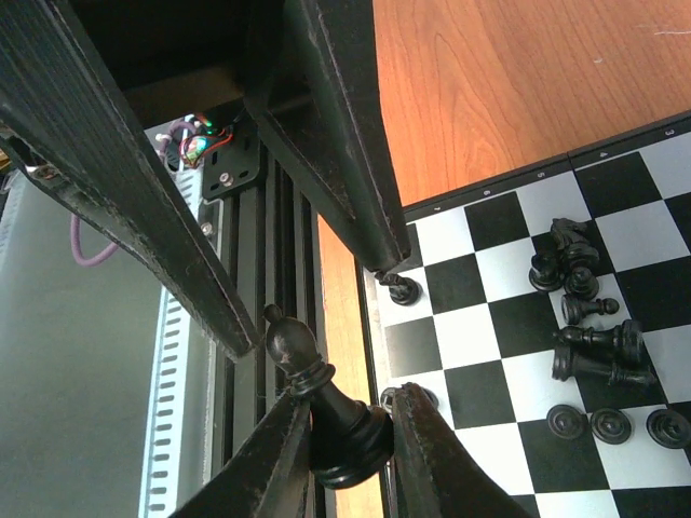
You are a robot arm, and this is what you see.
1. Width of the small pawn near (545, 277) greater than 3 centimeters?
no
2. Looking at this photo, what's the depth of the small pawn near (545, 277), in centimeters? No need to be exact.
about 21 centimeters
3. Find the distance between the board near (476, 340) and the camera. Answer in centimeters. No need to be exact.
about 23 centimeters
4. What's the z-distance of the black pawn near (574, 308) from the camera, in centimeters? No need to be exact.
about 20 centimeters
